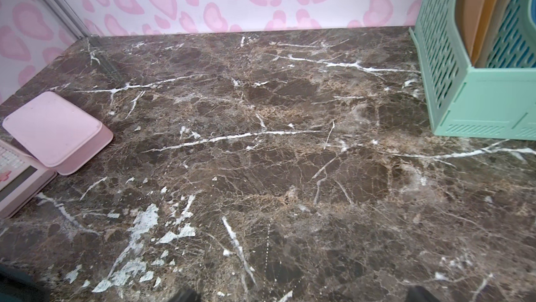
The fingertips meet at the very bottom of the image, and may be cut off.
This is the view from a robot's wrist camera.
wrist-cam gripper alignment to the green file rack near (510, 101) = 22.9 cm to the right and 5.2 cm up
jaw tips to the green file rack near (510, 101) forward along the approach axis = 18.4 cm
